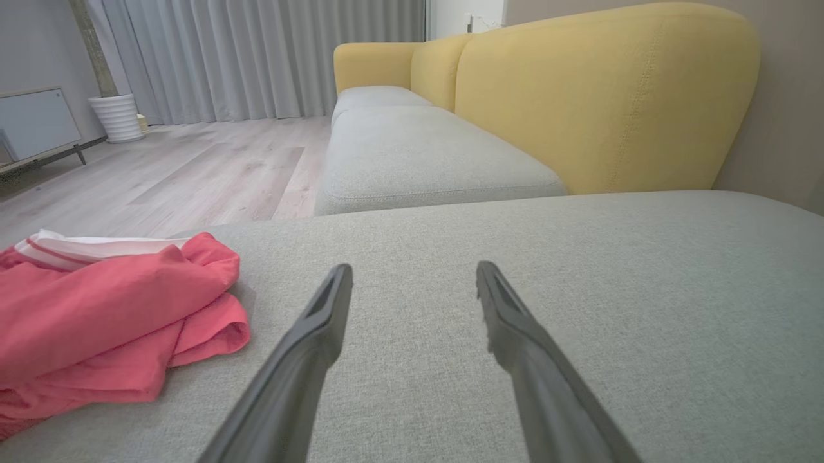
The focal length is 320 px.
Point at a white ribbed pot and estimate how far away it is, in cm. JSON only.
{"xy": [117, 117], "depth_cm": 251.1}
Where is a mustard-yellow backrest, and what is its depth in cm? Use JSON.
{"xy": [605, 96], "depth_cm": 63.1}
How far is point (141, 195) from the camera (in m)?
1.533
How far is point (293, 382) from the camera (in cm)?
6.5
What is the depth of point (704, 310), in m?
0.265
